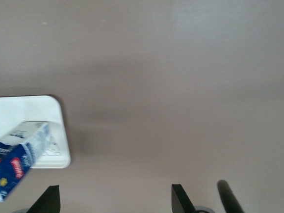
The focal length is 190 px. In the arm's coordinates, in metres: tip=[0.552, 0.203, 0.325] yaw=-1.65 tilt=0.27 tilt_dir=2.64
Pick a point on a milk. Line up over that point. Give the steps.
Milk: pixel (9, 162)
Spot straight below the gripper: (137, 95)
Gap right in the picture ≈ -0.239 m
Gap up in the picture ≈ -0.095 m
Picture right, in the arm's axes = (cos(yaw), sin(yaw)) = (cos(-1.65), sin(-1.65)) = (-0.079, -0.997)
Picture up, in the arm's axes = (-sin(yaw), cos(yaw)) = (0.997, -0.079)
Move = gap right × picture right + gap up × picture up = -0.239 × (-0.079, -0.997) + (-0.095) × (0.997, -0.079) = (-0.076, 0.246) m
Target = tip + move = (0.552, 0.203) + (-0.076, 0.246) = (0.476, 0.449) m
Distance to move = √((-0.076)² + 0.246²) = 0.257 m
Lined up before moving (within 0.02 m)? 0.257 ≥ 0.02, so no
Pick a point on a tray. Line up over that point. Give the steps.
Tray: pixel (29, 110)
Spot straight below the gripper: (137, 95)
Gap right in the picture ≈ -0.287 m
Gap up in the picture ≈ -0.042 m
Picture right, in the arm's axes = (cos(yaw), sin(yaw)) = (cos(-1.65), sin(-1.65)) = (-0.079, -0.997)
Picture up, in the arm's axes = (-sin(yaw), cos(yaw)) = (0.997, -0.079)
Move = gap right × picture right + gap up × picture up = -0.287 × (-0.079, -0.997) + (-0.042) × (0.997, -0.079) = (-0.019, 0.289) m
Target = tip + move = (0.552, 0.203) + (-0.019, 0.289) = (0.533, 0.492) m
Distance to move = √((-0.019)² + 0.289²) = 0.290 m
Lined up before moving (within 0.02 m)? 0.290 ≥ 0.02, so no
